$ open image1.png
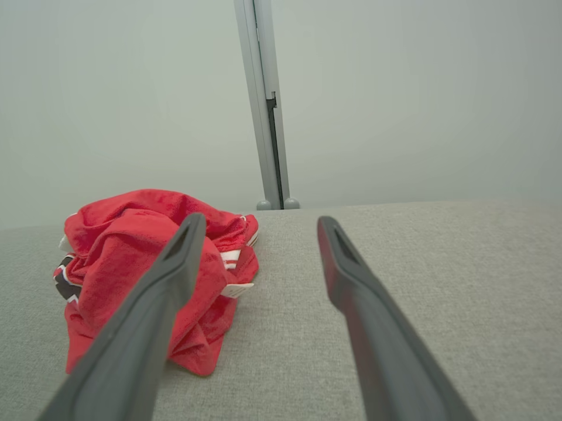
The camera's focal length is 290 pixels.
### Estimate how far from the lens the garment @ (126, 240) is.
Measured from the camera, the garment @ (126, 240) is 174 millimeters away.

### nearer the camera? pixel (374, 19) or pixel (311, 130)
Of pixel (374, 19) and pixel (311, 130), the one in front from the camera's view is pixel (374, 19).

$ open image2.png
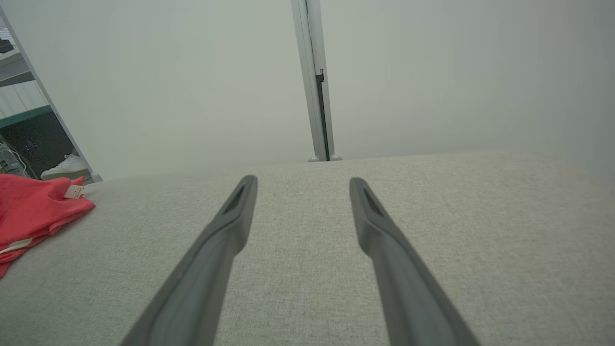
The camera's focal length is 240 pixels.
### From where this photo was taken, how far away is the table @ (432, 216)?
From the lens, the table @ (432, 216) is about 266 millimeters away.

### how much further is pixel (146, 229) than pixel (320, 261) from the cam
The extra depth of pixel (146, 229) over pixel (320, 261) is 89 millimeters.

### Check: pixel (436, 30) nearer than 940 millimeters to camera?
Yes

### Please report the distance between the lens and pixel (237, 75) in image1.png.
The picture puts pixel (237, 75) in image1.png at a depth of 583 millimeters.

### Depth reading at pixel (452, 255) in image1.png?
The z-distance from the camera to pixel (452, 255) in image1.png is 289 millimeters.

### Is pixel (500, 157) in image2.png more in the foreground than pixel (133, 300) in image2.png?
No

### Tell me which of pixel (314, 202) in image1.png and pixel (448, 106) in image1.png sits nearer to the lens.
Looking at pixel (314, 202) in image1.png and pixel (448, 106) in image1.png, the camera sits closer to pixel (448, 106) in image1.png.

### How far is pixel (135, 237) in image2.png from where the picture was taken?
Pixel (135, 237) in image2.png has a depth from the camera of 312 millimeters.

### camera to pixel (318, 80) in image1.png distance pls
The depth of pixel (318, 80) in image1.png is 570 millimeters.

